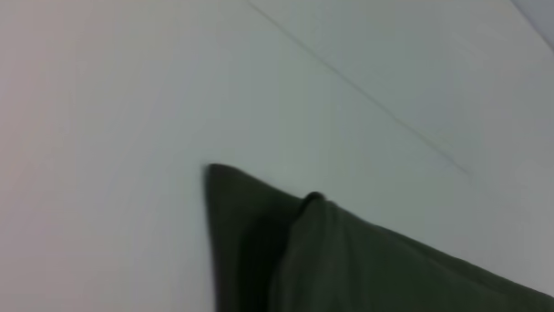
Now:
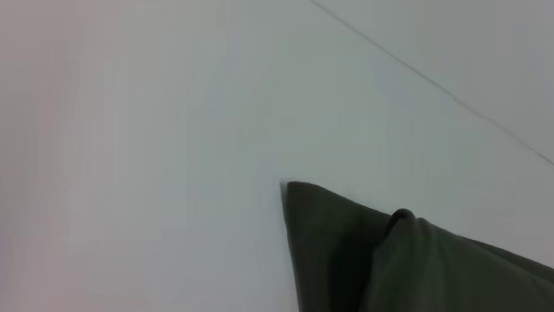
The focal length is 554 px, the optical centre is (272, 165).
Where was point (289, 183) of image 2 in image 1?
[211, 165]
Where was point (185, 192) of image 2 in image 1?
[108, 167]
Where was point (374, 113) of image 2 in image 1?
[293, 106]
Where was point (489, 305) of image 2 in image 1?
[388, 283]
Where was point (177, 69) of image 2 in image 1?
[104, 51]
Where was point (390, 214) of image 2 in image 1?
[302, 197]
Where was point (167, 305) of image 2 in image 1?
[87, 271]
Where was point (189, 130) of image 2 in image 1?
[114, 109]
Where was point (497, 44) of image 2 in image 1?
[410, 51]
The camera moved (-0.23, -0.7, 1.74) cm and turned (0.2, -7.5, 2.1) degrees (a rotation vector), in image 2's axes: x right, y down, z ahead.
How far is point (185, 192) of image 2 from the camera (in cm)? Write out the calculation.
Same point in image 1: (108, 167)
Lens distortion: small
With the camera's turn undone = (108, 167) rotated by (-0.2, 7.5, -2.1) degrees = (185, 173)
Parallax in y = 173 - 192 = -19 px
Pixels from centre = 173 - 165 = 8 px
Depth = (focal length * move down - pixels from centre * move ahead) / parallax = (554 * (-0.7) - 8 * 1.74) / (-19) = (-387.8 - 13.92) / (-19) = -401.72 / (-19) = 21.1 cm
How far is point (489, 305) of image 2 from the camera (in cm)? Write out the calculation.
Same point in image 1: (388, 283)
Lens distortion: small
With the camera's turn undone = (388, 283) rotated by (-0.2, 7.5, -2.1) degrees = (471, 284)
Parallax in y = 284 - 305 = -21 px
Pixels from centre = 284 - 165 = 119 px
Depth = (focal length * move down - pixels from centre * move ahead) / parallax = (554 * (-0.7) - 119 * 1.74) / (-21) = (-387.8 - 207.06) / (-21) = -594.86 / (-21) = 28.3 cm
